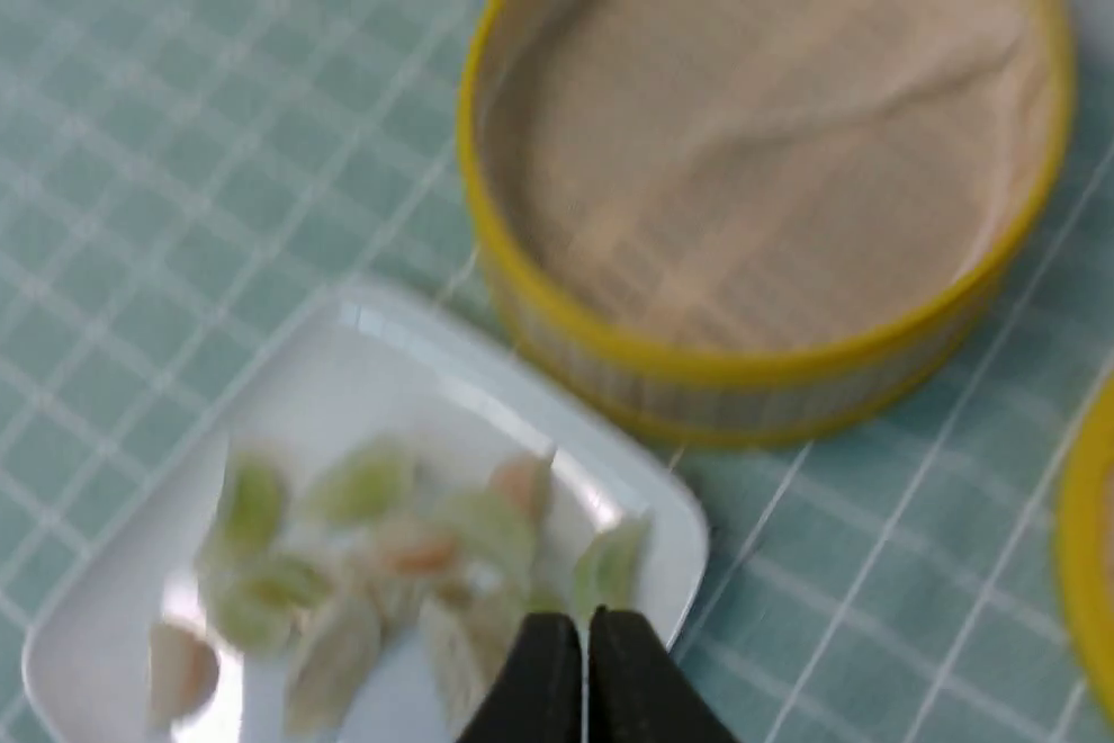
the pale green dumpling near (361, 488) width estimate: 3 centimetres
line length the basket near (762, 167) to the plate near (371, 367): 21 centimetres
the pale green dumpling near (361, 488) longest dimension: 5 centimetres
